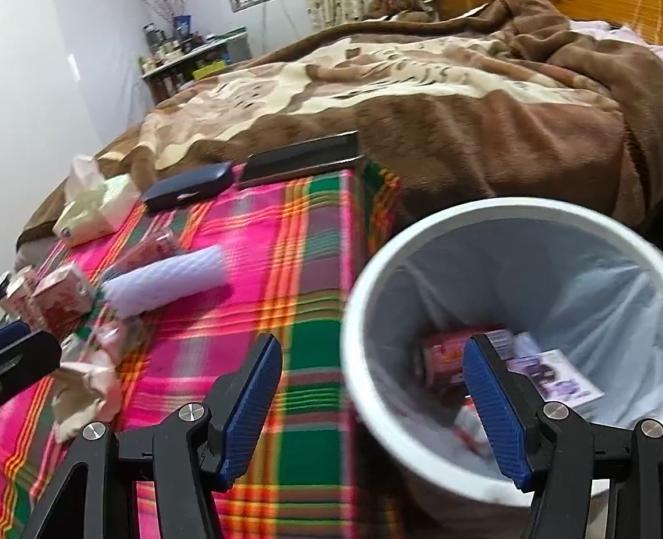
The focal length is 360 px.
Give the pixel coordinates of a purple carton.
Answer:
(556, 379)

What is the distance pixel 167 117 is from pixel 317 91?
1.741ft

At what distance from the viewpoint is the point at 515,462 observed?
0.065m

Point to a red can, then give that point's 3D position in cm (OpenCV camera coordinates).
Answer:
(444, 353), at (9.4, 7.1, 28.3)

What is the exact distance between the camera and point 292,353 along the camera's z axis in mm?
227

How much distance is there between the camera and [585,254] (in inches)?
9.41

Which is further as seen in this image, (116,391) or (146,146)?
(146,146)

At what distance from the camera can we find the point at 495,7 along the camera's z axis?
1.075 m

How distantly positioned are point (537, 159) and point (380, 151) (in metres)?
0.276

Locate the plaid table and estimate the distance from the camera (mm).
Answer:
(309, 275), 278 mm

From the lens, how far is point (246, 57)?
2.236 meters

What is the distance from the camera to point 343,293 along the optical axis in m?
0.258

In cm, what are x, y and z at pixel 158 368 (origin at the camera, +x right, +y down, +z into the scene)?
(-13.6, 7.7, 24.6)

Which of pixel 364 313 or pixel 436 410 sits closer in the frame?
pixel 364 313

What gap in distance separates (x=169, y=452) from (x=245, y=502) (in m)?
0.130

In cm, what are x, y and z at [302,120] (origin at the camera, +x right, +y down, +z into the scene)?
(-5.7, -27.0, 60.9)

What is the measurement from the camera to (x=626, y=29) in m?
0.685

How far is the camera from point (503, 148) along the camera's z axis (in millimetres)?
529

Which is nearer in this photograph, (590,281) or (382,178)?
(590,281)

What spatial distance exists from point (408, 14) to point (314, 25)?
678 mm
